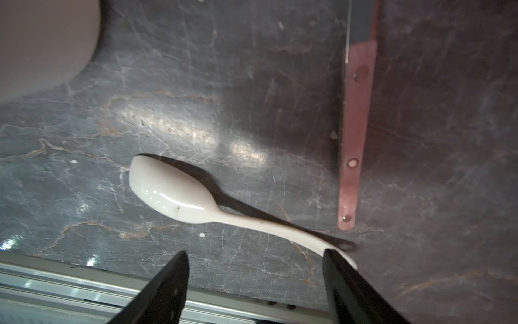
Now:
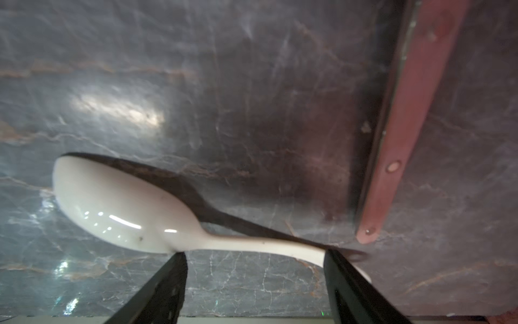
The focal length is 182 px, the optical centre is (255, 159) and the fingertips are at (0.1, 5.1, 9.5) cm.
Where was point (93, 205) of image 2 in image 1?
[151, 186]
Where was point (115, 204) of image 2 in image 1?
[164, 186]
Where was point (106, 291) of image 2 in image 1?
[145, 252]
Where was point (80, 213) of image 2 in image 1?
[143, 190]
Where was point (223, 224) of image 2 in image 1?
[232, 204]
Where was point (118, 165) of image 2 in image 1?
[167, 153]
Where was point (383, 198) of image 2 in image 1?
[350, 189]
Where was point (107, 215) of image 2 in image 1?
[158, 193]
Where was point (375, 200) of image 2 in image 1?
[344, 190]
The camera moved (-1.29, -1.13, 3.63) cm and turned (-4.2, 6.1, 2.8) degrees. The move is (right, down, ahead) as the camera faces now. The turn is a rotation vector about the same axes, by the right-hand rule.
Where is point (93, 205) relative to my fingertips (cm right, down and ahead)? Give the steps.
In image 1: (151, 186)
Lens distortion: small
Without the rotation = (151, 186) rotated by (4.2, -6.1, -2.8) degrees = (126, 180)
Parallax in x = 126 - 93 = 33 px
Pixels from centre = 126 - 255 = -129 px
Depth = (focal length * move right - pixels from centre * move ahead) / parallax = (182 * (-1.29) - (-129) * 3.63) / 33 = (-234.78 - (-468.27)) / 33 = 233.49 / 33 = 7.1 cm
Right of the camera = (x - centre x) * depth / focal length = (93 - 255) * 7.1 / 182 = -6.3 cm
Down from the camera = (y - centre y) * depth / focal length = (205 - 159) * 7.1 / 182 = 1.8 cm
From the fingertips = (right, down, depth) - fingertips = (-6.3, 1.8, 7.1) - (0.1, 5.1, 9.5) = (-6.4, -3.3, -2.4) cm
Is that point where the fingertips would close? no
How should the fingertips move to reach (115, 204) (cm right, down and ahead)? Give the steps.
In image 1: (164, 186)
Lens distortion: small
Without the rotation = (164, 186) rotated by (4.2, -6.1, -2.8) degrees = (141, 179)
Parallax in x = 141 - 115 = 26 px
Pixels from centre = 141 - 255 = -114 px
Depth = (focal length * move right - pixels from centre * move ahead) / parallax = (182 * (-1.29) - (-114) * 3.63) / 26 = (-234.78 - (-413.82)) / 26 = 179.04 / 26 = 6.9 cm
Right of the camera = (x - centre x) * depth / focal length = (115 - 255) * 6.9 / 182 = -5.3 cm
Down from the camera = (y - centre y) * depth / focal length = (204 - 159) * 6.9 / 182 = 1.7 cm
From the fingertips = (right, down, depth) - fingertips = (-5.3, 1.7, 6.9) - (0.1, 5.1, 9.5) = (-5.4, -3.4, -2.6) cm
Is that point where the fingertips would close? no
